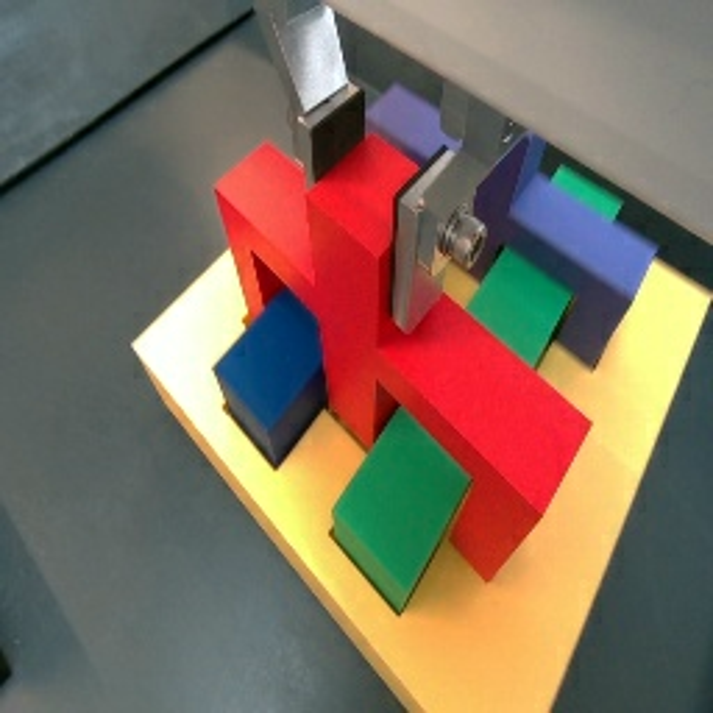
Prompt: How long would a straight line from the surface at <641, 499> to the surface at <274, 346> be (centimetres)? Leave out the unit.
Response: 22.2

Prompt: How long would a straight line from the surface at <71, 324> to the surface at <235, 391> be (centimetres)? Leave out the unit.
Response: 18.9

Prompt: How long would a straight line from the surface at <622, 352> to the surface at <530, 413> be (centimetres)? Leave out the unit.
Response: 12.8

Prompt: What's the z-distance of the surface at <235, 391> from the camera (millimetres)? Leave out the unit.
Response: 189

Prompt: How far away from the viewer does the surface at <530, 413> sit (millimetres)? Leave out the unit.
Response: 138

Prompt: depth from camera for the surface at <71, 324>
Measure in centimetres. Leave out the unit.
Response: 30.4

